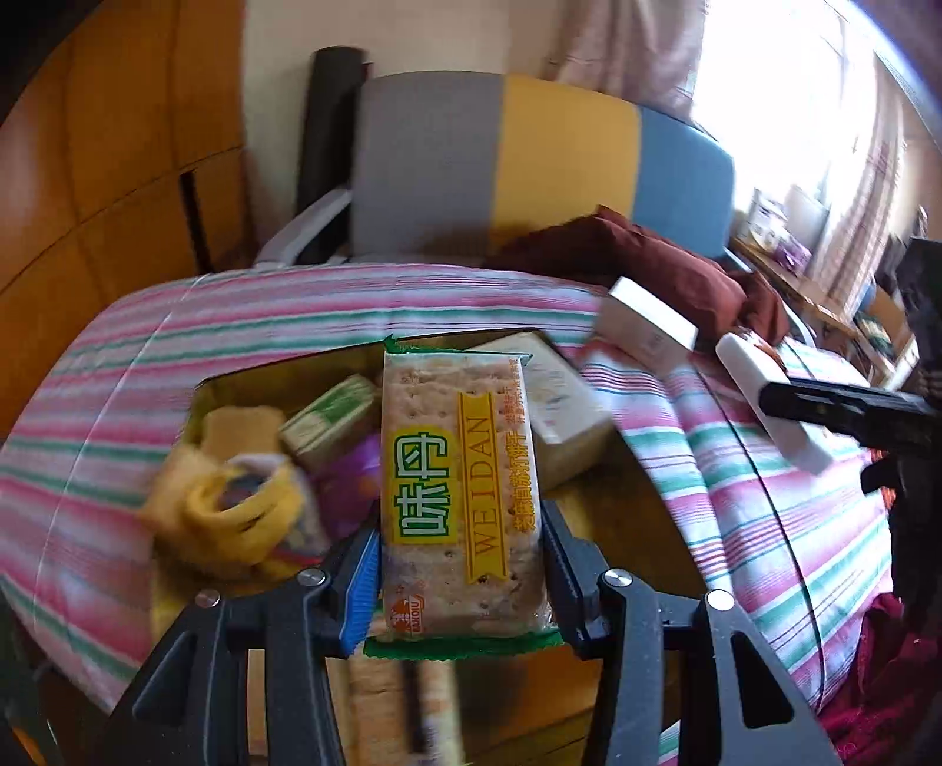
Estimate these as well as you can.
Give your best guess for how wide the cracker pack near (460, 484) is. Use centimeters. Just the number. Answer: 4.7
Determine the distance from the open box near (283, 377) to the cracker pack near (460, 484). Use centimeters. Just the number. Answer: 19.6
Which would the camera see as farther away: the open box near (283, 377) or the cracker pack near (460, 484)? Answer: open box
